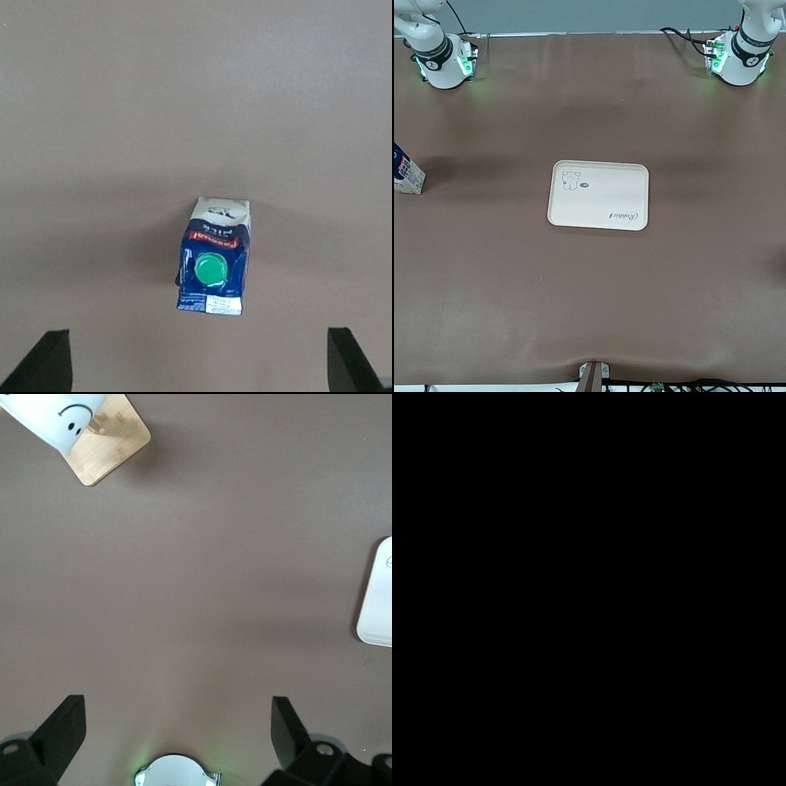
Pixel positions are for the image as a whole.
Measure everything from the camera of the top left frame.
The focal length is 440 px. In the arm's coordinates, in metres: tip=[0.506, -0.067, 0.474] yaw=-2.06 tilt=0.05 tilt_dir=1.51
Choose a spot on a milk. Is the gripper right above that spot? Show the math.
Milk: at (215, 267)
Going straight down, the gripper lands at: (232, 173)
Offset right in the picture ≈ -0.013 m
Offset up in the picture ≈ -0.069 m
Picture right, in the arm's axes = (cos(yaw), sin(yaw)) = (cos(-2.06), sin(-2.06)) = (-0.470, -0.883)
Picture up, in the arm's axes = (-sin(yaw), cos(yaw)) = (0.883, -0.470)
Move = offset right · picture right + offset up · picture up = -0.013 · (-0.470, -0.883) + (-0.069) · (0.883, -0.470) = (-0.055, 0.044) m
Goal = tip + move = (0.506, -0.067) + (-0.055, 0.044) = (0.451, -0.023) m
Distance to move = √((-0.055)² + 0.044²) = 0.070 m
Lined up (within 0.02 m)? 0.070 ≥ 0.02, so no
